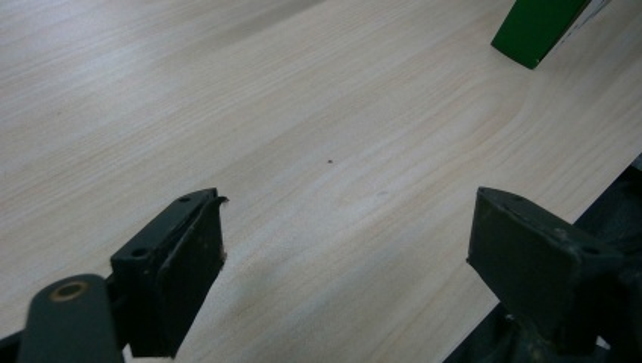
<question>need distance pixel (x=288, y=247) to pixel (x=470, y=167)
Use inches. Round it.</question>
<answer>About 3 in.</answer>
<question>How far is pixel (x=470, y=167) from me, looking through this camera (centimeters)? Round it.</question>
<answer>I'd estimate 15 cm.</answer>
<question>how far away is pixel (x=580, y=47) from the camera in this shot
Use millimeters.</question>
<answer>187 mm or so.</answer>
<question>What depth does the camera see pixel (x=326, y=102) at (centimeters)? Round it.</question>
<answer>Pixel (x=326, y=102) sits about 16 cm away.</answer>
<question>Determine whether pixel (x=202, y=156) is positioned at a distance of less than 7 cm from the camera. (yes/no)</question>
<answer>No.</answer>
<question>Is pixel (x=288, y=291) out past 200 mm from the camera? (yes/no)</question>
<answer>No.</answer>
